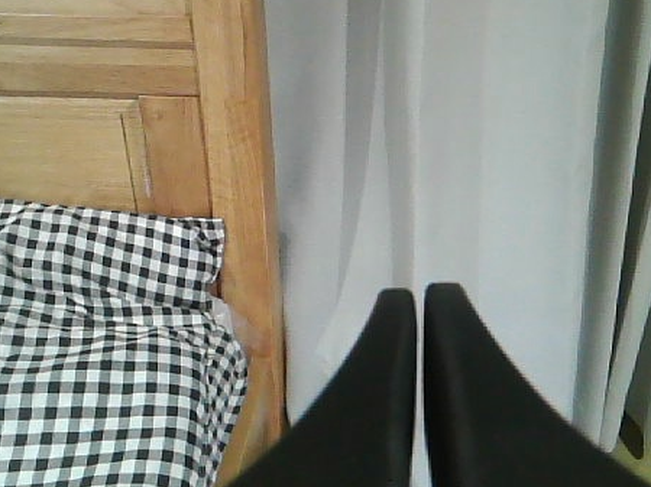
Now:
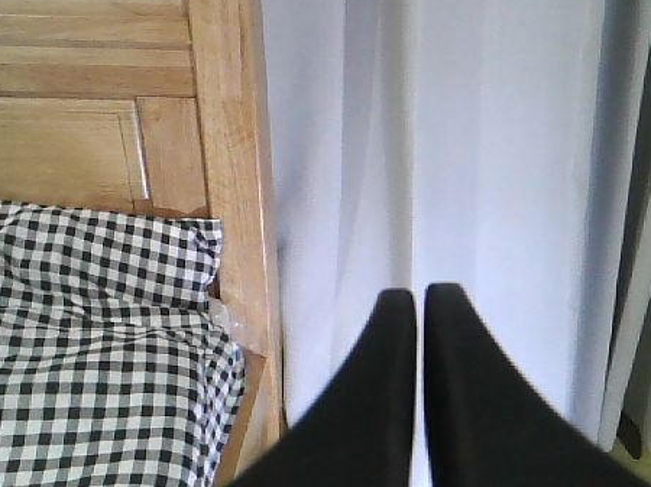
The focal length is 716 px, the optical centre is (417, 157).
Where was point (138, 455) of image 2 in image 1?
[140, 455]
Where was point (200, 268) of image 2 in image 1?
[202, 267]
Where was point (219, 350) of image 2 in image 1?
[221, 349]
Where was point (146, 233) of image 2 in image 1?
[149, 232]
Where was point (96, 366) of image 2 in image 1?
[98, 365]
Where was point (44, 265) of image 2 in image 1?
[46, 264]
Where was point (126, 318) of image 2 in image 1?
[128, 318]
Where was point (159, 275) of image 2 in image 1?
[161, 274]
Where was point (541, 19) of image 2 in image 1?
[544, 19]
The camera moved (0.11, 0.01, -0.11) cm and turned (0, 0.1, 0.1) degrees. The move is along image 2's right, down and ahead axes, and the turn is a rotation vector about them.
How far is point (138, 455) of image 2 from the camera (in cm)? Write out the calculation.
Same point in image 1: (140, 455)
Lens distortion: small
Without the rotation = (140, 455) rotated by (0, -0.1, -0.1) degrees = (139, 456)
Shift in x = 139 - 138 = 1 px, too small to triangulate
Estimated depth ≈ 60.3 cm
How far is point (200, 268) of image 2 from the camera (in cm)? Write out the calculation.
Same point in image 1: (202, 267)
Lens distortion: small
Without the rotation = (202, 267) rotated by (0, -0.1, -0.1) degrees = (201, 267)
Shift in x = 201 - 200 = 1 px, too small to triangulate
Estimated depth ≈ 80.8 cm
